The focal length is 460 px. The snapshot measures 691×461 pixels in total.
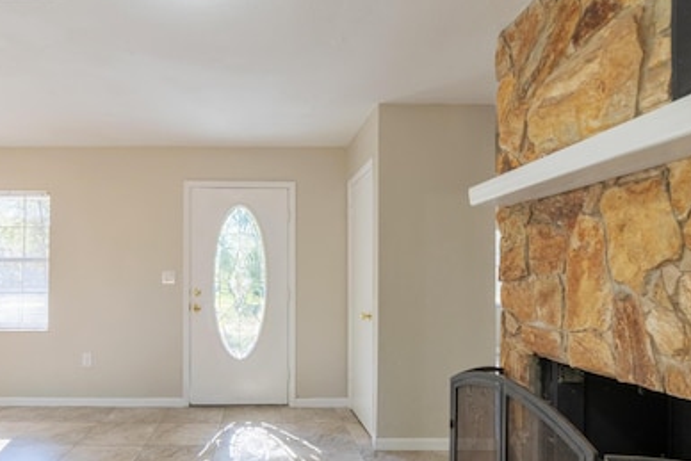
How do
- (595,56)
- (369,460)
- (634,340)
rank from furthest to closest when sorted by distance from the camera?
1. (369,460)
2. (595,56)
3. (634,340)

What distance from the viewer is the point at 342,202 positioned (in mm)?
4602

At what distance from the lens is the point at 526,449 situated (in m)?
1.73

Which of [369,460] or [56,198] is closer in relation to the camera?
[369,460]

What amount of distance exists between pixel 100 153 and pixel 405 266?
3.08 meters

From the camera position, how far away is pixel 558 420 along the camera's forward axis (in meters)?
1.41

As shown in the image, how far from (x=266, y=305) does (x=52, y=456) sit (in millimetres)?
2190

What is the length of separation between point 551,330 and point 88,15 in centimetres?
257

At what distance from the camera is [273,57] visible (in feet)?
9.23

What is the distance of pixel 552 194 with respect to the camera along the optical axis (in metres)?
2.09

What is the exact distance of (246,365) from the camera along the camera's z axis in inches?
169

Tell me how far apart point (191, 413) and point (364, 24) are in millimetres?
3378

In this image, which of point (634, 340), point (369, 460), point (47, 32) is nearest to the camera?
point (634, 340)

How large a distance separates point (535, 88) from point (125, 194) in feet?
11.7

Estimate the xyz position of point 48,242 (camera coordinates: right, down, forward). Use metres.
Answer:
(-2.89, 0.12, 4.14)

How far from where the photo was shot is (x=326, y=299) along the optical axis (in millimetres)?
4466

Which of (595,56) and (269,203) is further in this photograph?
(269,203)

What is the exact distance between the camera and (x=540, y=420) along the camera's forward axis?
1597 millimetres

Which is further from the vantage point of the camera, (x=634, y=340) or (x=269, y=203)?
(x=269, y=203)

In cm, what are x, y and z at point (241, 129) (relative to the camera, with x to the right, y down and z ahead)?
(-92, -84, 400)

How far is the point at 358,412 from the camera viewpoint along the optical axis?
13.1ft

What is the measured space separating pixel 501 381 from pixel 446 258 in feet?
5.90

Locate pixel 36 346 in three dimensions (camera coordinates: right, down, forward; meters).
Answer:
(-3.00, 1.11, 3.98)
